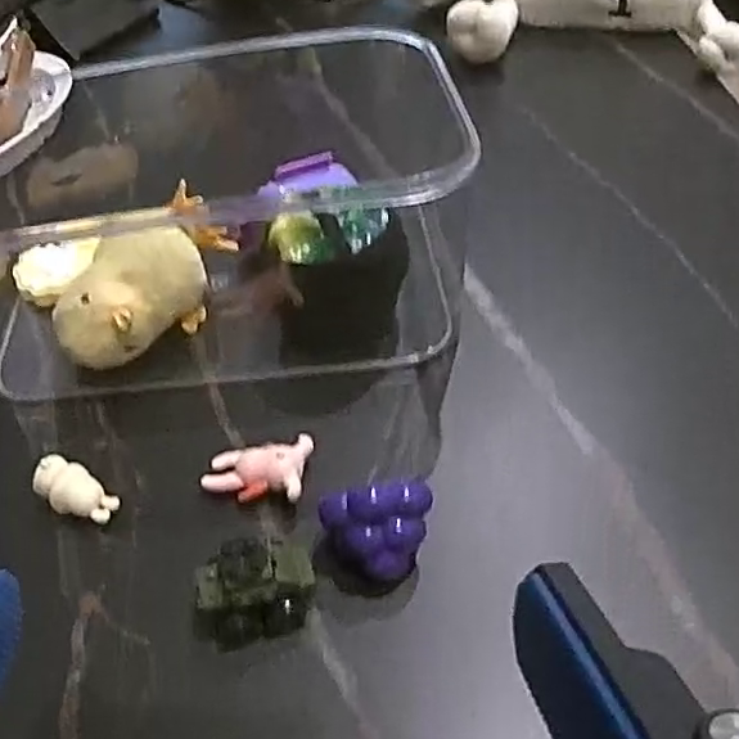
Prompt: The purple grape toy at pixel (369,522) less wide than 0.6 inches? Reply YES or NO.
Response: NO

